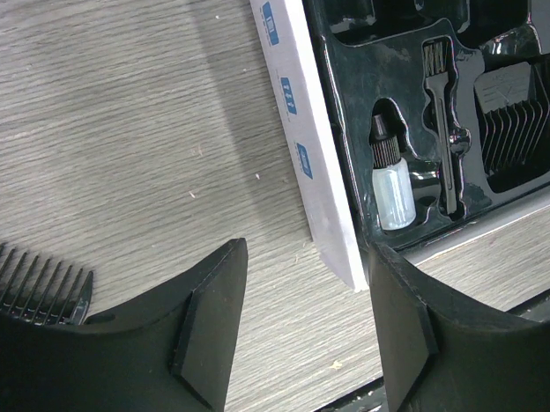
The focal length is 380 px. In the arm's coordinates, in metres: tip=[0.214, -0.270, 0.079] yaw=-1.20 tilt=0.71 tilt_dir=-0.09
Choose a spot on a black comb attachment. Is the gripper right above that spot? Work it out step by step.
Black comb attachment: pixel (36, 289)
Going straight down, the gripper lands at: (263, 207)
Error right in the picture ≈ -0.109 m
Error up in the picture ≈ -0.029 m
Picture right, in the arm's axes = (cos(yaw), sin(yaw)) = (cos(-1.20), sin(-1.20)) = (0.362, -0.932)
Picture up, in the arm's axes = (-sin(yaw), cos(yaw)) = (0.932, 0.362)
Move = error right × picture right + error up × picture up = -0.109 × (0.362, -0.932) + (-0.029) × (0.932, 0.362) = (-0.066, 0.091) m
Target = tip + move = (0.214, -0.270) + (-0.066, 0.091) = (0.148, -0.179) m
Length of the move = √((-0.066)² + 0.091²) = 0.112 m
Lined up (within 0.02 m)? 0.112 ≥ 0.02, so no
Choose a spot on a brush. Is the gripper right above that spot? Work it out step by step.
Brush: pixel (435, 48)
Going straight down, the gripper lands at: (263, 207)
Error right in the picture ≈ 0.064 m
Error up in the picture ≈ 0.078 m
Picture right, in the arm's axes = (cos(yaw), sin(yaw)) = (cos(-1.20), sin(-1.20)) = (0.362, -0.932)
Picture up, in the arm's axes = (-sin(yaw), cos(yaw)) = (0.932, 0.362)
Move = error right × picture right + error up × picture up = 0.064 × (0.362, -0.932) + 0.078 × (0.932, 0.362) = (0.096, -0.031) m
Target = tip + move = (0.214, -0.270) + (0.096, -0.031) = (0.310, -0.301) m
Length of the move = √(0.096² + (-0.031)²) = 0.101 m
Lined up (within 0.02 m)? 0.101 ≥ 0.02, so no
